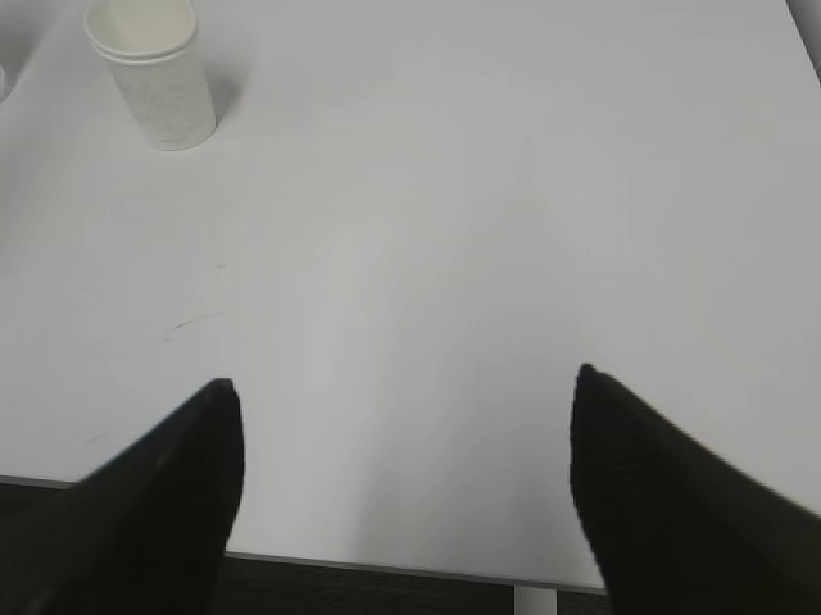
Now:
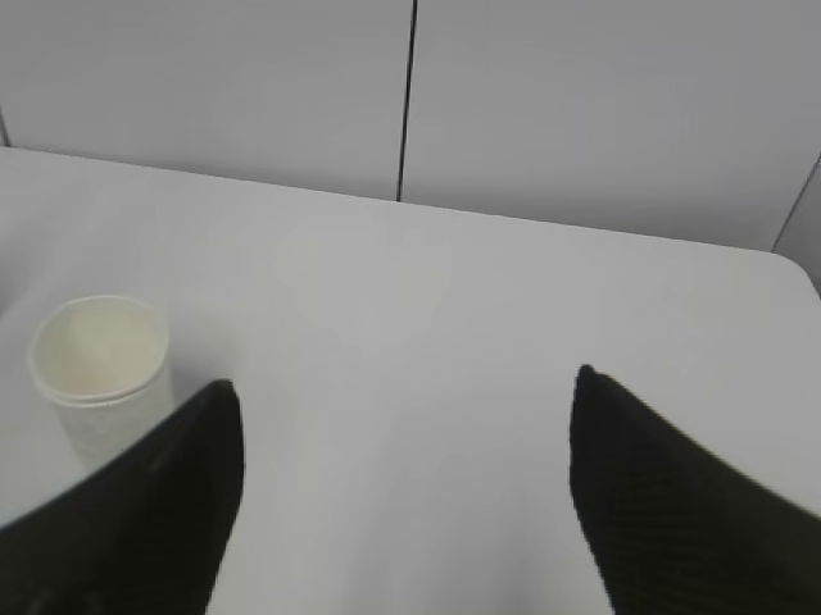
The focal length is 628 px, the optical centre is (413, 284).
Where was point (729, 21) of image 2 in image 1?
out of view
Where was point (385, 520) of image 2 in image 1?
[383, 167]
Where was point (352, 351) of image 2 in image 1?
[345, 53]
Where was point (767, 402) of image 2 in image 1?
[704, 72]
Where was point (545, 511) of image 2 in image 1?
[509, 156]
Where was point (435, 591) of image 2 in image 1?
[424, 207]
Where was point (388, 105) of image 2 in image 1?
out of view
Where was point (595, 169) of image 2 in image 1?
out of view
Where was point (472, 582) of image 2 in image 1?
[452, 200]
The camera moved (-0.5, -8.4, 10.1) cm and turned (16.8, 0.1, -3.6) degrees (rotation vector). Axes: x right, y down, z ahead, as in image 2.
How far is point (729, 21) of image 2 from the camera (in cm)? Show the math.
Match in image 1: out of view, so can't triangulate
Depth by eye: about 51.1 cm
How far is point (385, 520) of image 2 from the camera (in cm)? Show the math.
Match in image 1: (383, 167)
Lens distortion: small
With the camera's turn undone = (383, 167) rotated by (-16.8, -0.1, 3.6) degrees = (384, 351)
Shift in y = 351 - 520 = -169 px
Pixels from centre = 351 - 284 = 67 px
Depth = (focal length * move down - pixels from centre * move ahead) / shift = (628 * (-8.4) - 67 * 10.1) / (-169) = (-5275.2 - 676.7) / (-169) = -5951.9 / (-169) = 35.2 cm
